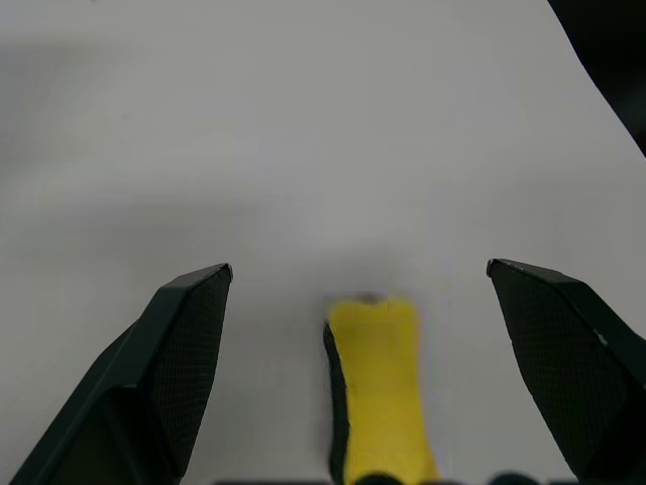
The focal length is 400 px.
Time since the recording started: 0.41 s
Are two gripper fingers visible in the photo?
Yes, there is one on the left and one on the right.
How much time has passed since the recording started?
0.41 seconds have passed since the recording started.
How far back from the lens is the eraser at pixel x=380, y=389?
0.155 meters
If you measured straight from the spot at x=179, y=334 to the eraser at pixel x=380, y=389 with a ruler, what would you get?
0.107 meters
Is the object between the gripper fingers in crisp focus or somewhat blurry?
It looks somewhat blurry.
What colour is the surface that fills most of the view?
Light grey
